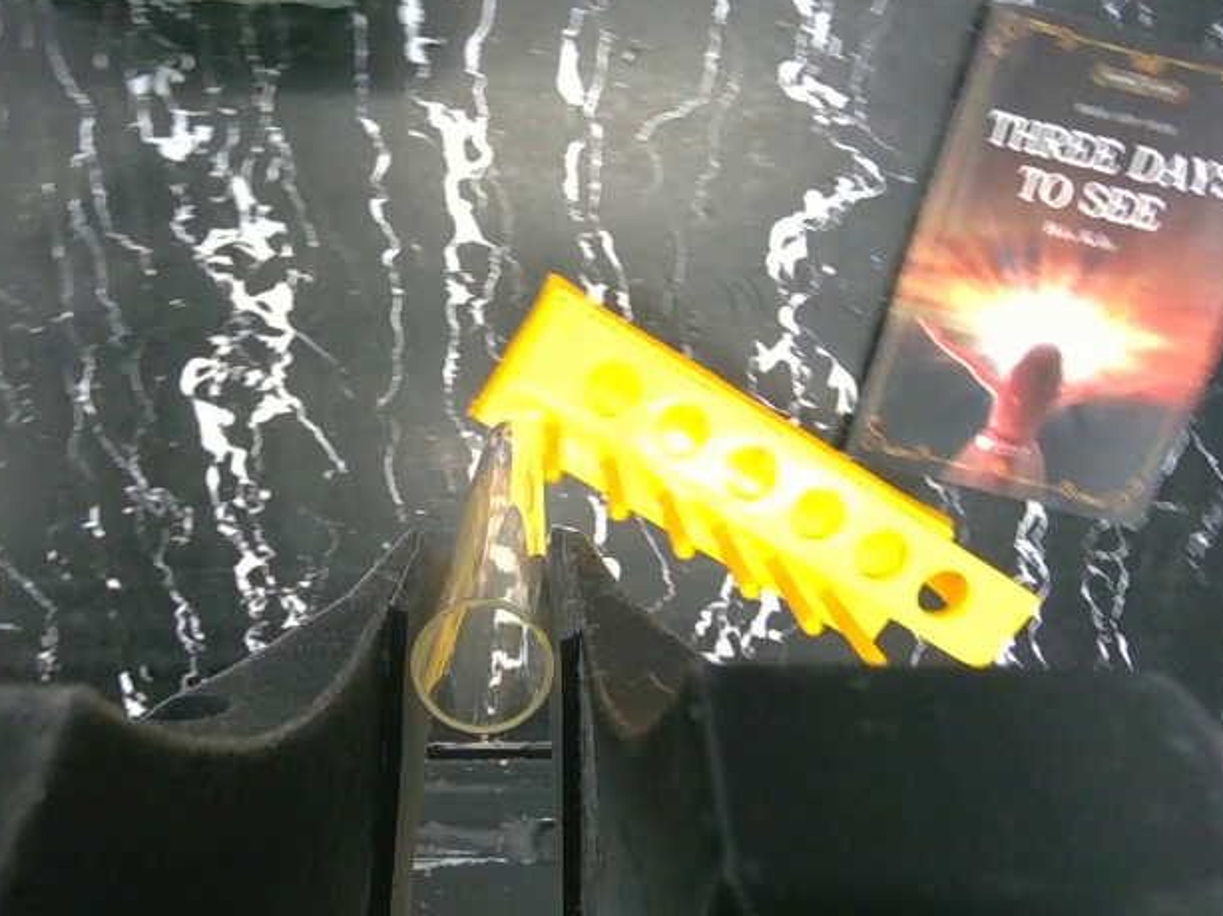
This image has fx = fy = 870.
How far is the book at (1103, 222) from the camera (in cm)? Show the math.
Actual size ≈ 20.8 cm
Endpoints: (1013, 495), (1164, 41)
Size in the image = √((1164 - 1013)² + (495 - 41)²) = 478 px
Depth = focal length · actual size / size in the image = 870 · 20.8 / 478 = 37.9 cm
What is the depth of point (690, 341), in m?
0.41
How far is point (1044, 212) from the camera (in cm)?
38.6
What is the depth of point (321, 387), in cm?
42.4
